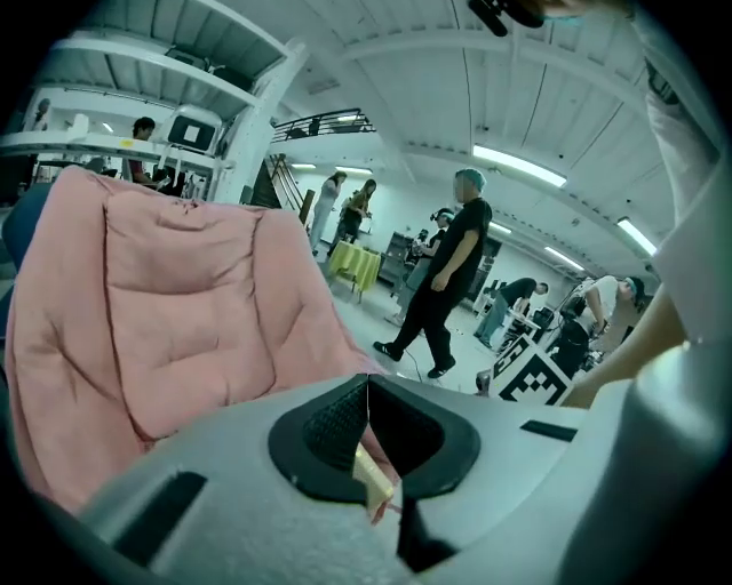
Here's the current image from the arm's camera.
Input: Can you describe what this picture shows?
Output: A gripper's dark jaws are in the foreground beside a pink cushioned chair, with several people standing, walking or working in a large white room behind.
Input: Of the two, the spot at <459, 330> and the spot at <396, 315>, which is closest to the camera?
Output: Between the spot at <459, 330> and the spot at <396, 315>, the one more in the foreground is the spot at <396, 315>.
Input: Verify: the glossy floor at <374, 322> has smaller depth from the camera than the spot at <281, 254>.
Output: No
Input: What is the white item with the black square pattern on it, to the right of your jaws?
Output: A fiducial marker
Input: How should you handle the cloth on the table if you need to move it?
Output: Clear anything resting on it first, then pinch an edge and lift it gently.
